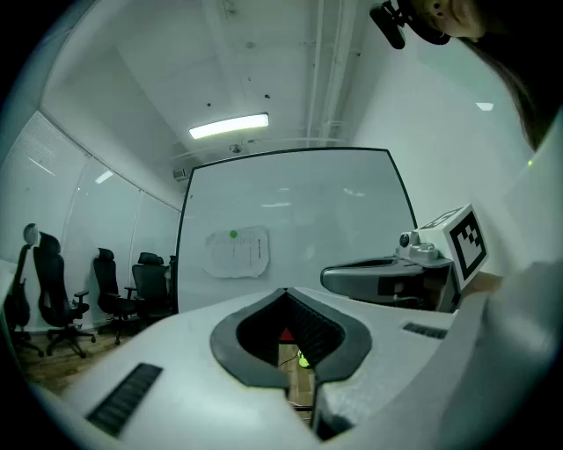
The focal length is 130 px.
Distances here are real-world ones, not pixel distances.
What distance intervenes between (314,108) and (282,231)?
2507 millimetres

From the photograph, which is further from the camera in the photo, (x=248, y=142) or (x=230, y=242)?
(x=248, y=142)

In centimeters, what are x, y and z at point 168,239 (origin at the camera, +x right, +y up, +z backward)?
(-254.3, -34.9, -242.7)

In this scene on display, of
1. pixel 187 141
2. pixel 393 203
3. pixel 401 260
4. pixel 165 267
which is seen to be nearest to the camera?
pixel 401 260

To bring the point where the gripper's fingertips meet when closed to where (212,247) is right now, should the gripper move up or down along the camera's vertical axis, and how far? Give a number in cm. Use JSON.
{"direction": "down", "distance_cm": 5.5}

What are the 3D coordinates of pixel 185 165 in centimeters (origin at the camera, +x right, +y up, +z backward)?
(-234.3, 141.1, -263.7)

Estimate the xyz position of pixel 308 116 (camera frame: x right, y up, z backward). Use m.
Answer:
(0.492, 2.043, -2.089)

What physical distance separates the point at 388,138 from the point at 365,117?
21.06 inches

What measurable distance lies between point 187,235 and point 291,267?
544 mm

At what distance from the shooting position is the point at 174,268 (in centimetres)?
55.6

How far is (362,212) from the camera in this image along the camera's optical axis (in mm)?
535

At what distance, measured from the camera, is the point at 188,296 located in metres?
0.513

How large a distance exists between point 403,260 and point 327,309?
5.06 inches

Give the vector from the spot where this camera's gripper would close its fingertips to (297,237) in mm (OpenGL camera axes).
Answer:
(55, -3, -426)

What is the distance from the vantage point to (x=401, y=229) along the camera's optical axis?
0.491 m

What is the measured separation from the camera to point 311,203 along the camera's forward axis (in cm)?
57.0

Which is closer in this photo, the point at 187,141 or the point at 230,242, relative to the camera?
the point at 230,242

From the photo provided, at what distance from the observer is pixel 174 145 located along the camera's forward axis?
7.762 feet

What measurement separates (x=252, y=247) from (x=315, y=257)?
25.8cm

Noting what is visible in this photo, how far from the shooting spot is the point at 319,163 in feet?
2.042

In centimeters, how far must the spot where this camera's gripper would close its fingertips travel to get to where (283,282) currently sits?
41.9

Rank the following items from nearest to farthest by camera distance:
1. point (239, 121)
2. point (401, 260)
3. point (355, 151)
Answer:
1. point (401, 260)
2. point (355, 151)
3. point (239, 121)

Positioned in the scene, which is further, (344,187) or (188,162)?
(188,162)

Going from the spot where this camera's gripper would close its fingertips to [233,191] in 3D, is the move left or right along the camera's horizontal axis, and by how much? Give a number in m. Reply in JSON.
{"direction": "left", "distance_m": 0.253}

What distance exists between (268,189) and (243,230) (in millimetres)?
226

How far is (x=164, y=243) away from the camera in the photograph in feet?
7.599

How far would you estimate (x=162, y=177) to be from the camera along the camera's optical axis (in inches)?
87.64
